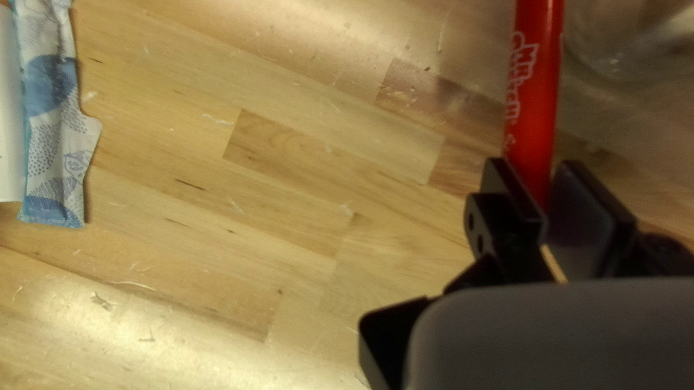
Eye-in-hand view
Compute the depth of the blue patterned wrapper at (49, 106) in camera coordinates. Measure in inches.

10.3

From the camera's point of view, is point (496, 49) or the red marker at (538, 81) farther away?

point (496, 49)

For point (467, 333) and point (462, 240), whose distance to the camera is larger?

point (462, 240)

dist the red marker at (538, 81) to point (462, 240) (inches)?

6.7

